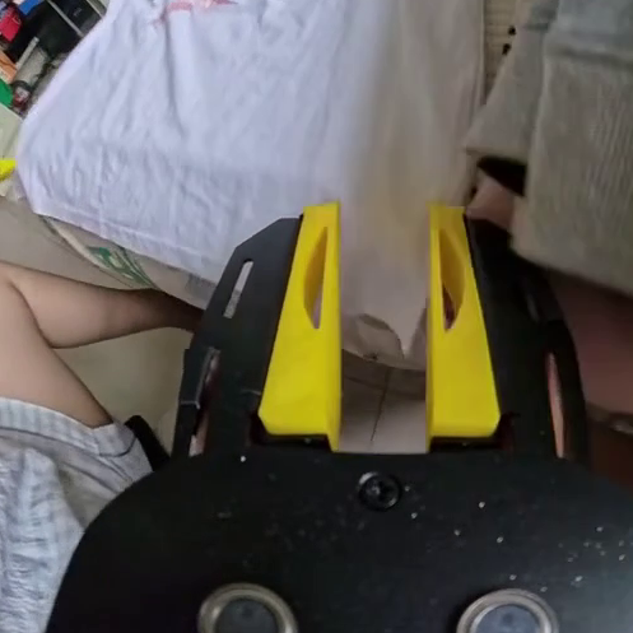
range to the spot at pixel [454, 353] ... 72 millimetres
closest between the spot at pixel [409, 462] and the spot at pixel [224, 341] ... the spot at pixel [409, 462]
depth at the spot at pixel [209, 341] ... 83 millimetres
